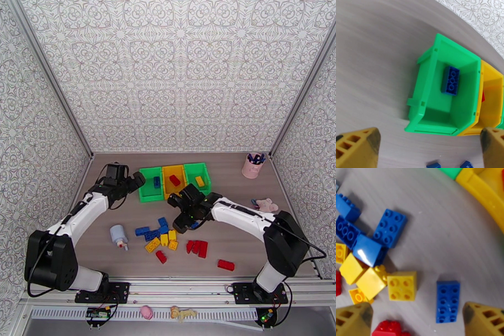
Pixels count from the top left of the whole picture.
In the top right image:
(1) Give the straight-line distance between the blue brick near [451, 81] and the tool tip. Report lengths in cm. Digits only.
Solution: 18.9
